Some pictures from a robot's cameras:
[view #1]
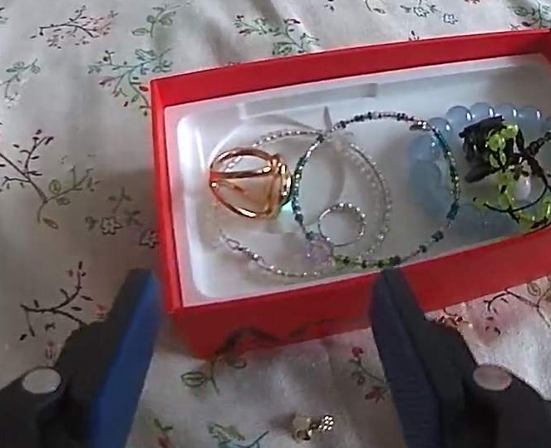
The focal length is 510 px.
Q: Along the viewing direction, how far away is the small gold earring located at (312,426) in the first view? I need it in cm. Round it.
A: 17 cm
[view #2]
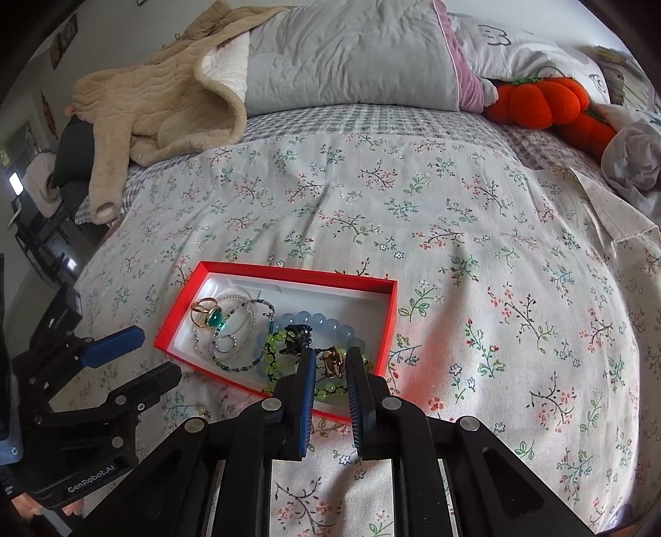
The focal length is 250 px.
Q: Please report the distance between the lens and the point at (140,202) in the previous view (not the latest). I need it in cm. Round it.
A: 22 cm
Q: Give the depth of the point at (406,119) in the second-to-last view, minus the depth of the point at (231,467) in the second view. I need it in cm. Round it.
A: 13 cm
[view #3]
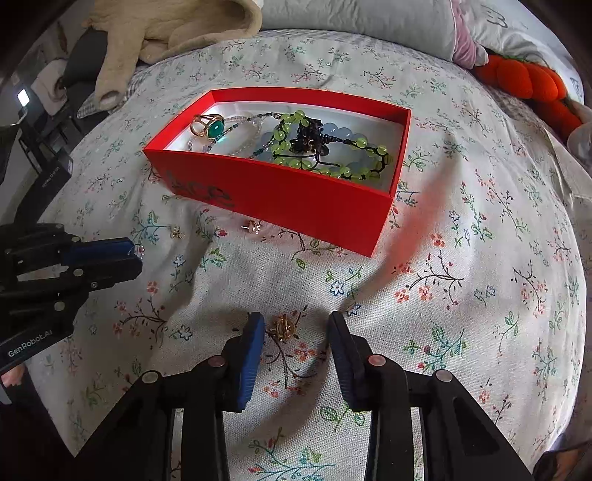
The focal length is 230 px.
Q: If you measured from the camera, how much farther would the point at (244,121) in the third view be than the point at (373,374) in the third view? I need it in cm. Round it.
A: 9 cm
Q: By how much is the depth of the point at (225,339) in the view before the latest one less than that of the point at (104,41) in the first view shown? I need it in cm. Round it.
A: 8 cm
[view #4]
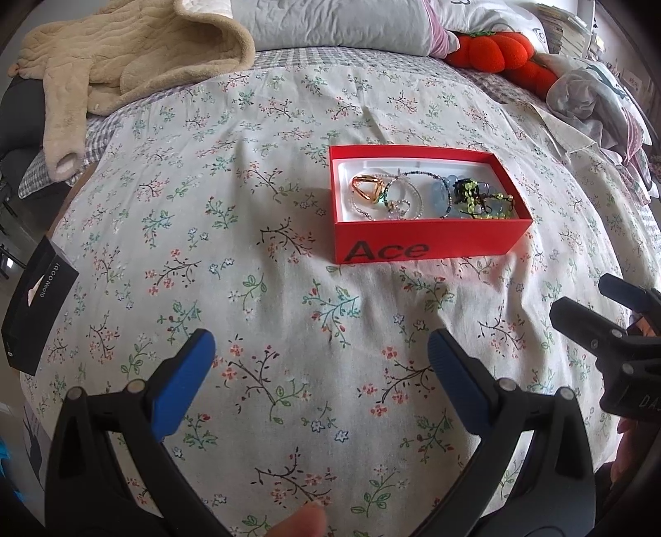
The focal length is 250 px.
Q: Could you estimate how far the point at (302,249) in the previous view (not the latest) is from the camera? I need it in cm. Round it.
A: 14 cm
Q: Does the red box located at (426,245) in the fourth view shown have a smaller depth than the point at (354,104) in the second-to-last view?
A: no
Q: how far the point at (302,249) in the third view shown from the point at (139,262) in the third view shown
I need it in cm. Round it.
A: 11 cm
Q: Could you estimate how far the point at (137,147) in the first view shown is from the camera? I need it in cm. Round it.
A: 23 cm
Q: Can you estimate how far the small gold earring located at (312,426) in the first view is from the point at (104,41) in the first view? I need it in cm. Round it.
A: 23 cm
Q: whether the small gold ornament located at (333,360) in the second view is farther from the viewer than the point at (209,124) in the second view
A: no
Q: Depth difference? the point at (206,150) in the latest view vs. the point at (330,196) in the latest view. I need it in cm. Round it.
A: 6 cm
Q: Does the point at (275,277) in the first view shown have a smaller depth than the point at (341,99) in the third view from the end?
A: yes
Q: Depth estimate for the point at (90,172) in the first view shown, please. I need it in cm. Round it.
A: 22 cm
